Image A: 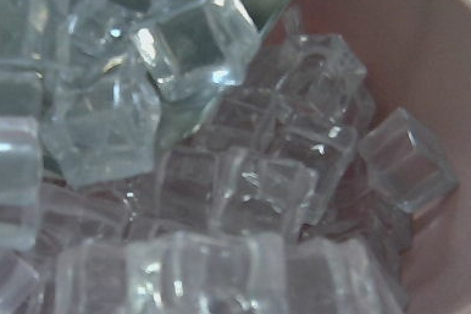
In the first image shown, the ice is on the right.
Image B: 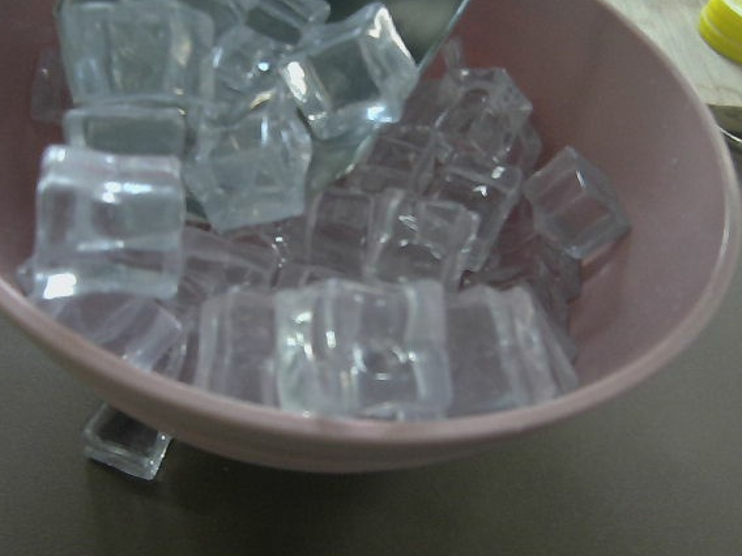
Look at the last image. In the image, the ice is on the right.
